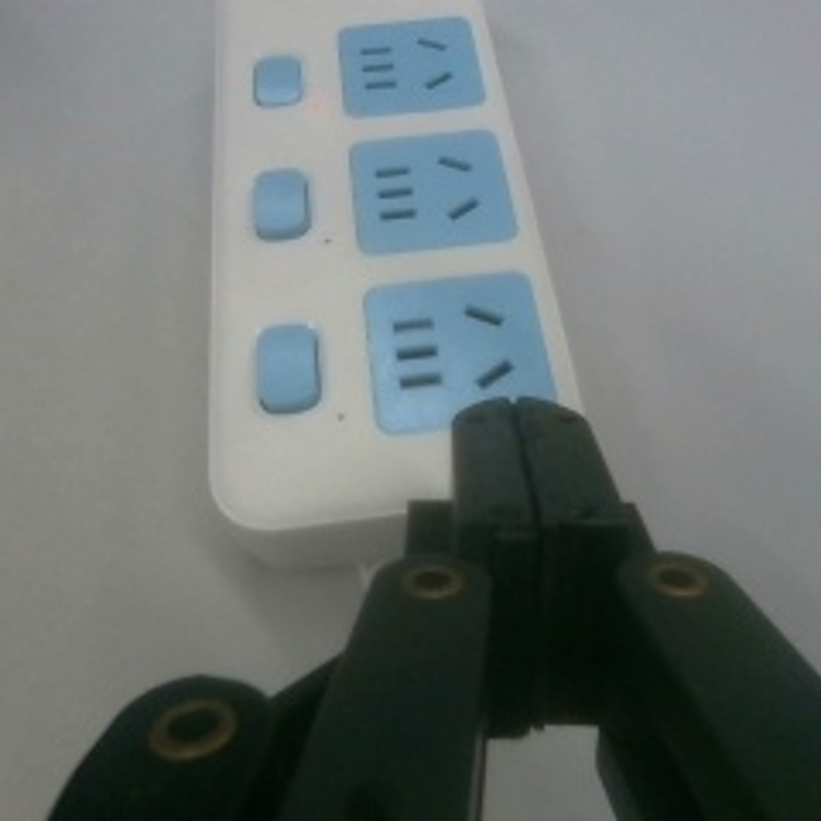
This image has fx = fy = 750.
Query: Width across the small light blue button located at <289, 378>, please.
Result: From the image, the width of the small light blue button located at <289, 378> is estimated at 0.011 m.
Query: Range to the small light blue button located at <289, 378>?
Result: The small light blue button located at <289, 378> appears at a camera distance of 0.142 m.
